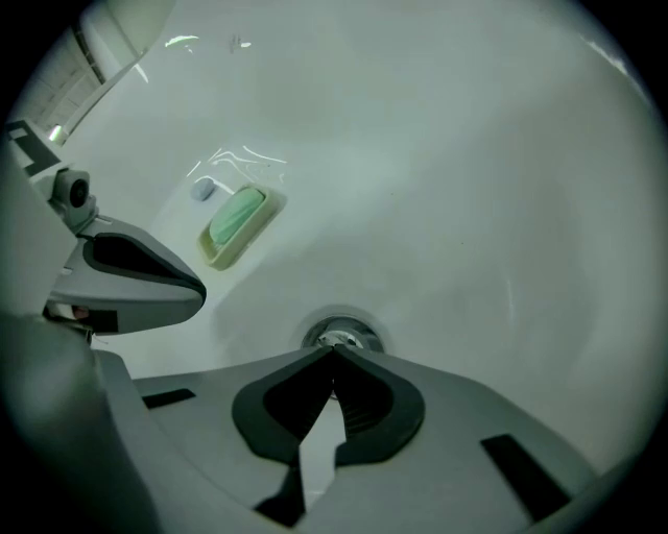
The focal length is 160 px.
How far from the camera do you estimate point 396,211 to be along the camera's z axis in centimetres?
15.0

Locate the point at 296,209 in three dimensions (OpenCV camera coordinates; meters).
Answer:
(-0.046, -0.071, 0.181)

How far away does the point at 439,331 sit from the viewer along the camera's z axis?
11.6 centimetres

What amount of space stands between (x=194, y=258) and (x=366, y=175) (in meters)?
0.288

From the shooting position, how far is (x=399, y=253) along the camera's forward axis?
0.460 ft

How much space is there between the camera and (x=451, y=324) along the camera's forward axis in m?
0.115

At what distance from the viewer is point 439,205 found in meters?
0.139

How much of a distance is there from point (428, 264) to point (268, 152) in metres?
0.296

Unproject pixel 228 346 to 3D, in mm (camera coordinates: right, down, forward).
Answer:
(-130, 96, 159)

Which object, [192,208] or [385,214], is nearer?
[385,214]

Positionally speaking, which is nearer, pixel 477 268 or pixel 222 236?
pixel 477 268

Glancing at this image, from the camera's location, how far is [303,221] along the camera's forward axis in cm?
17.4

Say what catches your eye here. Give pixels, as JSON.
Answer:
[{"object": "drain stopper", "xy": [341, 337]}]

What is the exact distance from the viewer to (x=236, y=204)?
0.176 meters

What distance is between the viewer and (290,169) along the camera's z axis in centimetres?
20.1

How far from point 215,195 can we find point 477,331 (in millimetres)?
423

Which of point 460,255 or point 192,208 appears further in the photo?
point 192,208

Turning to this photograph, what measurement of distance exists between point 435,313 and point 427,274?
35 millimetres
